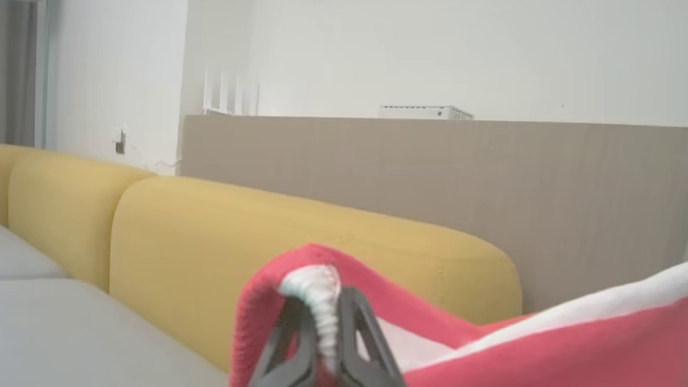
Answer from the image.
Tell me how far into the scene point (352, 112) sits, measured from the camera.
That's 154.2 cm.
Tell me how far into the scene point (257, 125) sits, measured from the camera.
That's 142.8 cm.
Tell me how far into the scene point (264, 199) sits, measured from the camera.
That's 103.0 cm.
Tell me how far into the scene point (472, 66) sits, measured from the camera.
That's 128.5 cm.
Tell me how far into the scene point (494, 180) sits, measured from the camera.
That's 91.9 cm.
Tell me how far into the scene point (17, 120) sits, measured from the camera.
That's 296.8 cm.
